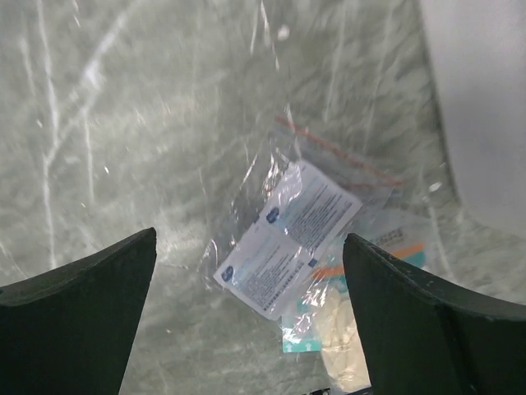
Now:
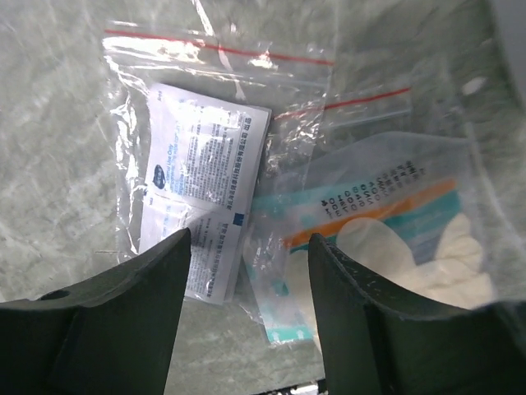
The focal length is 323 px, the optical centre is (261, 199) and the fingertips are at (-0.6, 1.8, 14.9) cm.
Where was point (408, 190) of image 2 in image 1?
[396, 247]
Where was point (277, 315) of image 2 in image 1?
[294, 329]
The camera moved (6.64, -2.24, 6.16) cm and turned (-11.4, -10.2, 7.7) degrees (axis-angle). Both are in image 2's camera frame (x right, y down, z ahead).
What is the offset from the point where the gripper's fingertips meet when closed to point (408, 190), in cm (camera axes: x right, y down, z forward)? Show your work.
In image 1: (396, 247)
Lens distortion: small
Without the rotation = (396, 247) rotated by (11.4, 10.2, -7.7) degrees = (470, 160)
Disparity in x = 470 − 408 = 62 px
Pixels from centre = 470 − 261 = 209 px
Depth = (focal length × move right − pixels from centre × move ahead) / disparity = (323 × 6.64 − 209 × 6.16) / 62 = (2144.72 − 1287.44) / 62 = 857.28 / 62 = 13.8 cm
Right of the camera = (x − centre x) × depth / focal length = (408 − 261) × 13.8 / 323 = 6.3 cm
Down from the camera = (y − centre y) × depth / focal length = (190 − 199) × 13.8 / 323 = -0.4 cm
From the fingertips = (right, down, depth) − fingertips = (6.3, -0.4, 13.8) − (-0.6, 1.8, 14.9) = (6.9, -2.2, -1.1) cm
Is that point where the fingertips would close? no
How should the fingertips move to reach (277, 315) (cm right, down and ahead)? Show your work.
In image 1: (294, 329)
Lens distortion: small
Without the rotation = (294, 329) rotated by (11.4, 10.2, -7.7) degrees = (363, 253)
Disparity in x = 363 − 277 = 86 px
Pixels from centre = 363 − 261 = 102 px
Depth = (focal length × move right − pixels from centre × move ahead) / disparity = (323 × 6.64 − 102 × 6.16) / 86 = (2144.72 − 628.32) / 86 = 1516.4 / 86 = 17.6 cm
Right of the camera = (x − centre x) × depth / focal length = (277 − 261) × 17.6 / 323 = 0.9 cm
Down from the camera = (y − centre y) × depth / focal length = (315 − 199) × 17.6 / 323 = 6.3 cm
From the fingertips = (right, down, depth) − fingertips = (0.9, 6.3, 17.6) − (-0.6, 1.8, 14.9) = (1.5, 4.5, 2.7) cm
Is that point where the fingertips would close? no
